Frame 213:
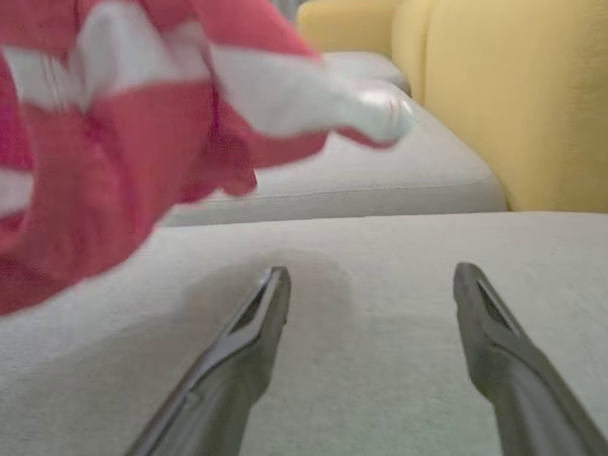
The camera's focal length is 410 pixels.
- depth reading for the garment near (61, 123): 18 cm
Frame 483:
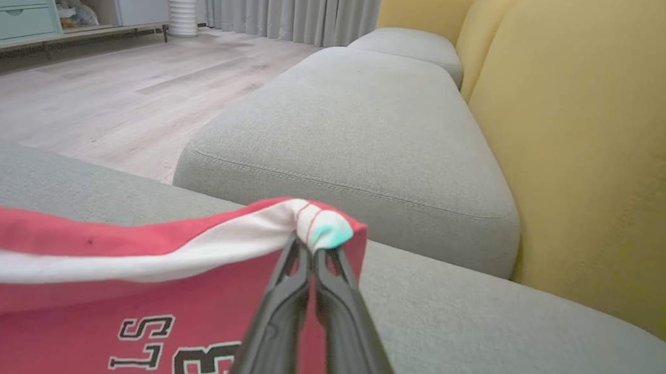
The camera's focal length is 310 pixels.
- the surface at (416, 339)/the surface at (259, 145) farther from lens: the surface at (259, 145)
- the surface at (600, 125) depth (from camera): 41 cm
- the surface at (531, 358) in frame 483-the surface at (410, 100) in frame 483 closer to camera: the surface at (531, 358) in frame 483
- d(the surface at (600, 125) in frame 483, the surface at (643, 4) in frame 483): 17 cm
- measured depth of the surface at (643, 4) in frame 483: 42 cm
